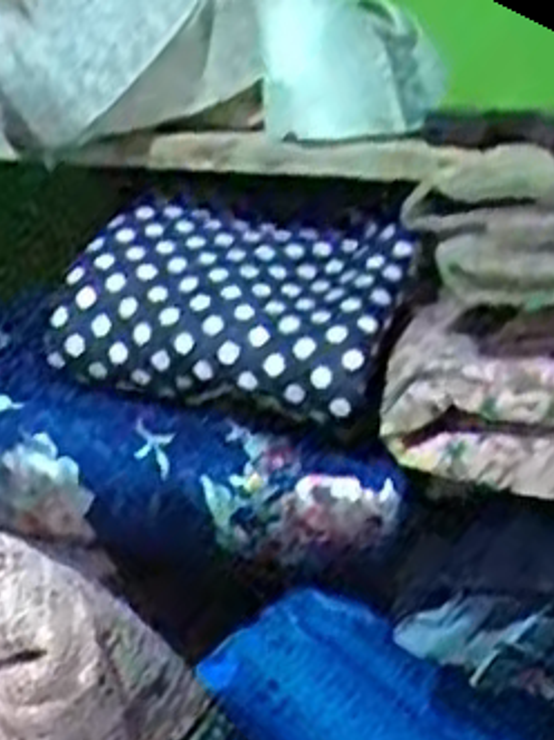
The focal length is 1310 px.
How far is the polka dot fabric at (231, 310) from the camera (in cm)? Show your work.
Edges: (67, 270), (393, 327)
True span ≈ 17.5 cm
Span in the image = sqrt((393 - 67)^2 + (327 - 270)^2) = 331 px
Distance from the camera = focal length * true span / span in the image = 1310 * 17.5 / 331 = 69.3 cm
